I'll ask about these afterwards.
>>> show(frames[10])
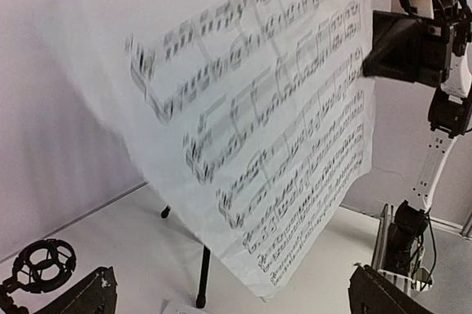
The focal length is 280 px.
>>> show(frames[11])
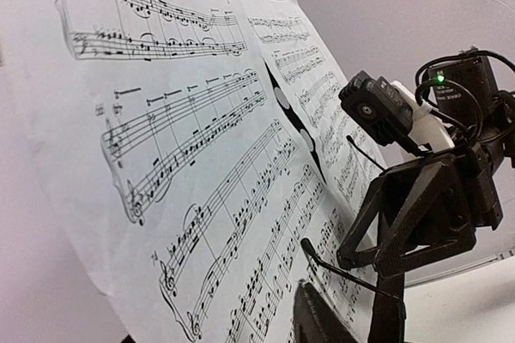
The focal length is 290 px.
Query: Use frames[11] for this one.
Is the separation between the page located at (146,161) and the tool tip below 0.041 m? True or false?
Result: False
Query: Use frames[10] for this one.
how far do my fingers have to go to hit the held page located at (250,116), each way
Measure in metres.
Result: 0.008 m right, 0.042 m up and 0.066 m forward in the hand's frame.
